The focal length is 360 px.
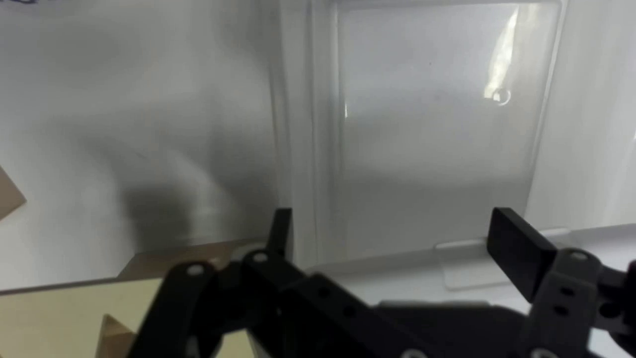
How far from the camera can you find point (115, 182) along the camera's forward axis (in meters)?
0.276

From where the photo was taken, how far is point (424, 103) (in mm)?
254

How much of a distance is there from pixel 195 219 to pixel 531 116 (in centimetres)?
26.4

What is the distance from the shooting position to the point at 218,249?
0.292 metres

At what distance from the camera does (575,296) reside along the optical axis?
0.090 meters

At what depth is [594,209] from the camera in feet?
0.975

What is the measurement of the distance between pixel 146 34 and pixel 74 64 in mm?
54

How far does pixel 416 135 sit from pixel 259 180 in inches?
4.75

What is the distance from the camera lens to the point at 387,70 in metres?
0.243

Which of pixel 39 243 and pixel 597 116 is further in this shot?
pixel 39 243

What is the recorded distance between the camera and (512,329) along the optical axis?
0.087 meters

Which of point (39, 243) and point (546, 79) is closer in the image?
point (546, 79)

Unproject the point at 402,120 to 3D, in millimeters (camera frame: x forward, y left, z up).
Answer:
(259, -57, 43)

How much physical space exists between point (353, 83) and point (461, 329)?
0.189m

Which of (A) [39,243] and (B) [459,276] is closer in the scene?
(B) [459,276]

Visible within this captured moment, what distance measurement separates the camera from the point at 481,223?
11.85 inches

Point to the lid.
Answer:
(387, 283)

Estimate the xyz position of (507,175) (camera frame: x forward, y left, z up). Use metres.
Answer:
(0.281, -0.143, 0.004)
